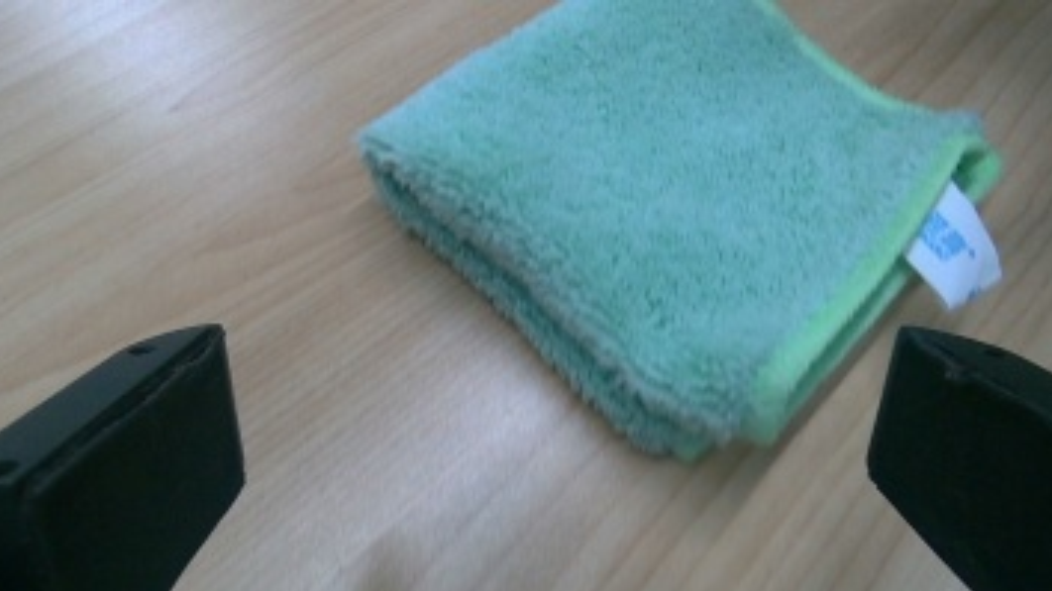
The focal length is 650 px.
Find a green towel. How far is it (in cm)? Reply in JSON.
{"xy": [655, 173], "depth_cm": 16.5}
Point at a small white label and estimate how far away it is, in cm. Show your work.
Position in the image: (952, 256)
Edges: (928, 219), (986, 286)
Size in the image = √((986 − 928)² + (286 − 219)²) = 89 px
True size ≈ 2.1 cm
Distance from the camera = focal length × true size / size in the image = 650 × 2.1 / 89 = 15.3 cm
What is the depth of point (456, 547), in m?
0.143
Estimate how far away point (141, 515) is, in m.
0.068
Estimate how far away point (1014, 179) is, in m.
0.194
